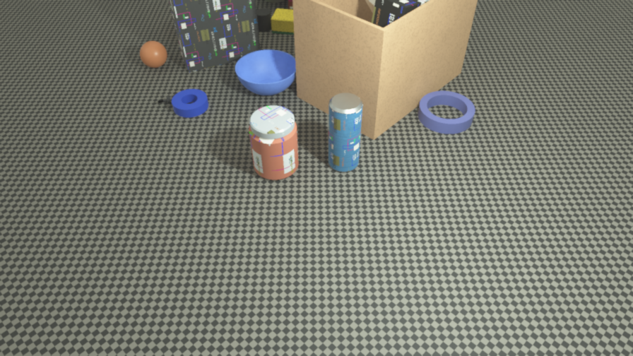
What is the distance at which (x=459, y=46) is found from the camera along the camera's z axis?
0.992m

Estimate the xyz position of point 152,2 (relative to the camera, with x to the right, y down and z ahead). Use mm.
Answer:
(-439, -469, 1317)

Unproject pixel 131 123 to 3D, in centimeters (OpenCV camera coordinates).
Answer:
(-35.9, -10.6, 95.5)

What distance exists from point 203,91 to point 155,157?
0.187m

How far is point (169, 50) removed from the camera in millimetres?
1143

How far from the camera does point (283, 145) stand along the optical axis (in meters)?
0.786

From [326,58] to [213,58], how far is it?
0.313 meters

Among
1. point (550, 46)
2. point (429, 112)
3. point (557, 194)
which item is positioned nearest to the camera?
point (557, 194)

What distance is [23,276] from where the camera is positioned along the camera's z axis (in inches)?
27.94

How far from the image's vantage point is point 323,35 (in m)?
0.857

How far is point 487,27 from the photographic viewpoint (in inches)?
47.31

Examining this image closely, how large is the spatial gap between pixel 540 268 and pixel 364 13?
614mm

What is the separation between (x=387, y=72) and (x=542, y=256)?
37.7 cm

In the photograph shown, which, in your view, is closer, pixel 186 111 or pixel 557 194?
pixel 557 194

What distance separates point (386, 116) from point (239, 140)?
0.276 metres

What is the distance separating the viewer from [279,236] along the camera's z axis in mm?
756

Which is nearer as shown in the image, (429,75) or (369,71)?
(369,71)

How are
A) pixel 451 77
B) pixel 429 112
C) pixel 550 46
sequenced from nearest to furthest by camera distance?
pixel 429 112
pixel 451 77
pixel 550 46

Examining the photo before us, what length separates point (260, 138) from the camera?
2.560 ft

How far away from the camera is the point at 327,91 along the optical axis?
36.69 inches

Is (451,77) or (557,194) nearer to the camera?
(557,194)

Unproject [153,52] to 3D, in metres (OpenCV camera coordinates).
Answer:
(-0.347, -0.267, 1.051)

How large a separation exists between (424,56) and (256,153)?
36.0cm
